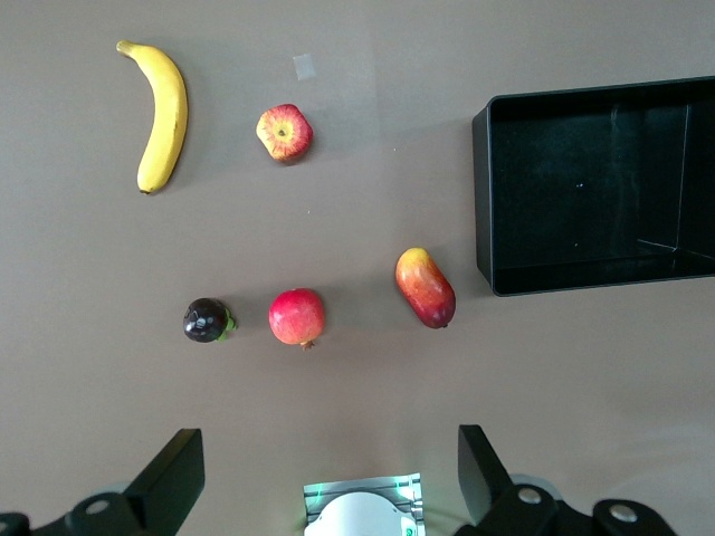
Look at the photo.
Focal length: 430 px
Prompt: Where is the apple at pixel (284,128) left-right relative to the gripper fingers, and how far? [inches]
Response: left: 3

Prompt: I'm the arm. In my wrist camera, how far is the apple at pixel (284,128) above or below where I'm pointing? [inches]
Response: up: 8

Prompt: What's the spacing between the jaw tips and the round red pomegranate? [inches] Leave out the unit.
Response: 17

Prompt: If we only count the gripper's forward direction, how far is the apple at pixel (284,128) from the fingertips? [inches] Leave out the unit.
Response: 15

